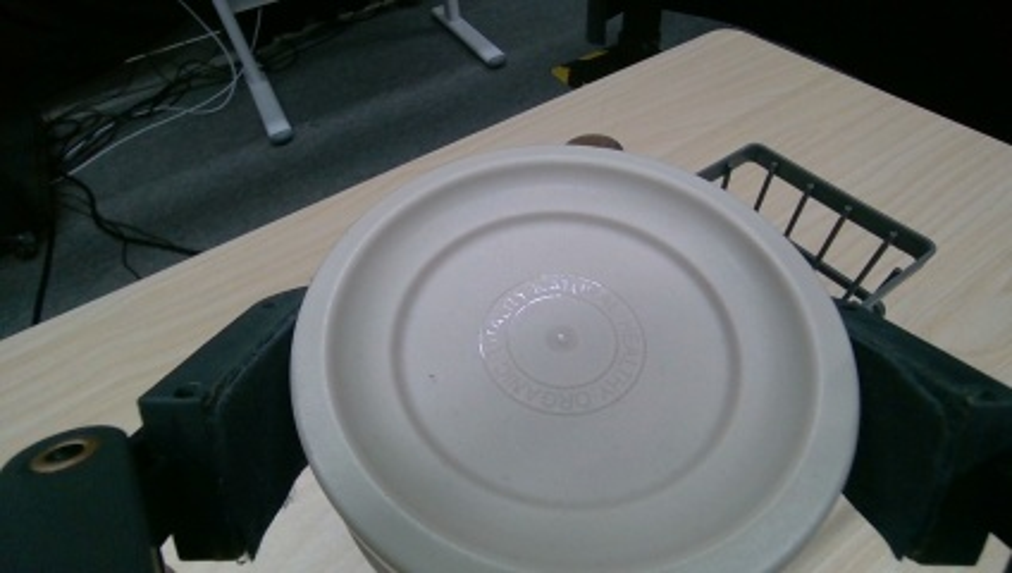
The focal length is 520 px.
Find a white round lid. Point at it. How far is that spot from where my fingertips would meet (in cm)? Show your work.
Where the fingertips would meet: at (550, 321), depth ~ 11.4 cm
White round lid: at (574, 378), depth ~ 7.6 cm
Ahead = object depth - fingertip depth = 7.6 - 11.4 = -3.8 cm
Right of the fingertips ~ 0.0 cm
Down from the fingertips ~ 0.6 cm
Straight-line distance = sqrt(ahead**2 + right**2 + down**2) = sqrt((-3.8)**2 + 0.0**2 + 0.6**2) = 3.8 cm
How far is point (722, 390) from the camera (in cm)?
7.4
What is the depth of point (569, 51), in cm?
184.0
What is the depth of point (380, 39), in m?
2.00
